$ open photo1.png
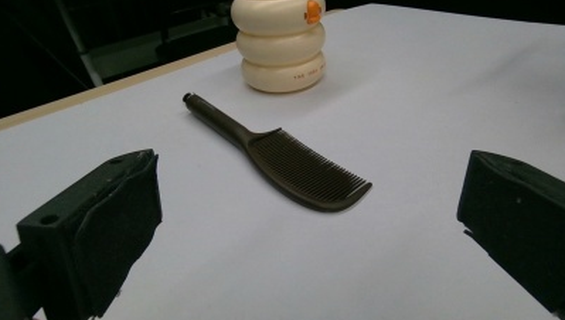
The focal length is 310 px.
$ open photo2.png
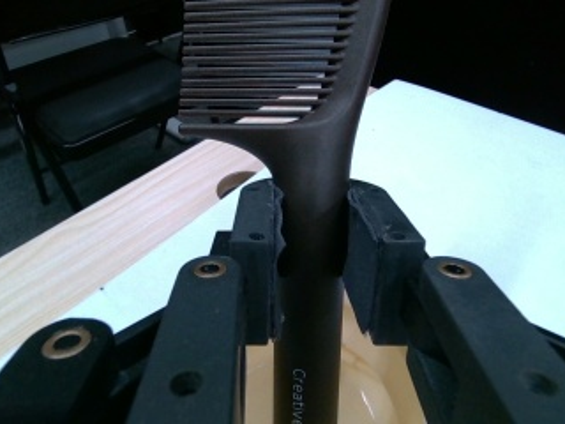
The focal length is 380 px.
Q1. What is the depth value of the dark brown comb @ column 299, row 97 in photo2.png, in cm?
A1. I'd say 9.8 centimeters.

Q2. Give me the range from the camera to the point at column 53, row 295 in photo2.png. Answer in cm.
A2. That's 26.6 centimeters.

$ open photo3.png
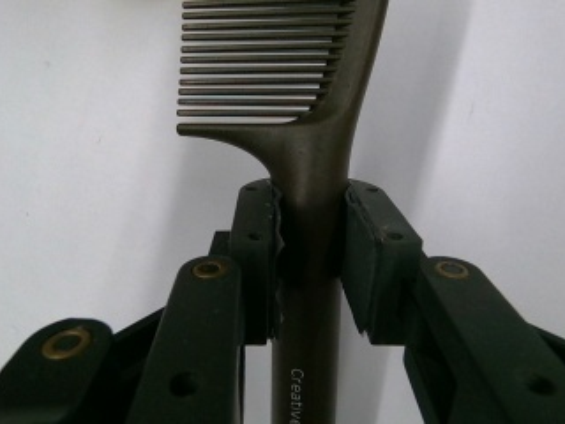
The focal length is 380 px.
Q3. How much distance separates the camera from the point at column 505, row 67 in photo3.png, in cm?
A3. Approximately 14.1 centimeters.

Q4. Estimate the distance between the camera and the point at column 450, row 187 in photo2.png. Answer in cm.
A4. Approximately 32.0 centimeters.

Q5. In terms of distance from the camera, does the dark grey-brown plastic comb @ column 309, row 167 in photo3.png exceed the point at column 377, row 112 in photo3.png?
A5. no

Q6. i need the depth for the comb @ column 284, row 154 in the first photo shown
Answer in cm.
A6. 25.8 centimeters or so.

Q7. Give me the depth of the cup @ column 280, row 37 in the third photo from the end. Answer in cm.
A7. Its depth is about 31.4 centimeters.

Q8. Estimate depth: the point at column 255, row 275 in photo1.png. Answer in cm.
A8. 17.7 centimeters.

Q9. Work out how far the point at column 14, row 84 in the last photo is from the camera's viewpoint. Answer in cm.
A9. Approximately 18.3 centimeters.

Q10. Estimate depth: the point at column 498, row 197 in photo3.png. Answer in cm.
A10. It's 13.7 centimeters away.

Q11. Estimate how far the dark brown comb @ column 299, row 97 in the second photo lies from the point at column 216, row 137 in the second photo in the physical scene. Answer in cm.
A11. Straight line: 2.4 centimeters.

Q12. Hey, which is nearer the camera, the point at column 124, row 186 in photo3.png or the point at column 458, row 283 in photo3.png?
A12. The point at column 458, row 283 in photo3.png is closer to the camera.

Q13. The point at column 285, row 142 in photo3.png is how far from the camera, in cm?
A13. It's about 9.4 centimeters away.

